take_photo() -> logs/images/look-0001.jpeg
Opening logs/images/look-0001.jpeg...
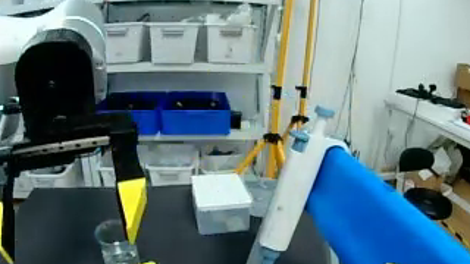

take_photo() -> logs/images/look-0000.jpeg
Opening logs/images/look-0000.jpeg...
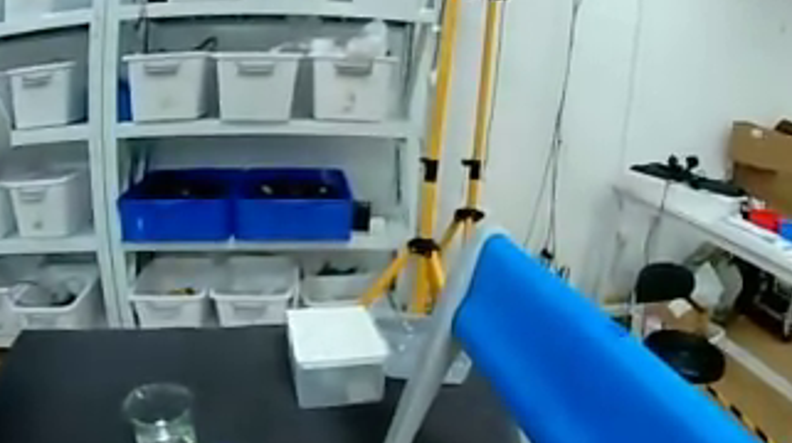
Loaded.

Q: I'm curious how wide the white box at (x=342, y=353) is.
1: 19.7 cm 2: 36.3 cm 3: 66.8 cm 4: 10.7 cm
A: 4
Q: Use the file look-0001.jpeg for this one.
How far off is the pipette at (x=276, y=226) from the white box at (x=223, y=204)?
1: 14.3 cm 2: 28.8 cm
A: 2
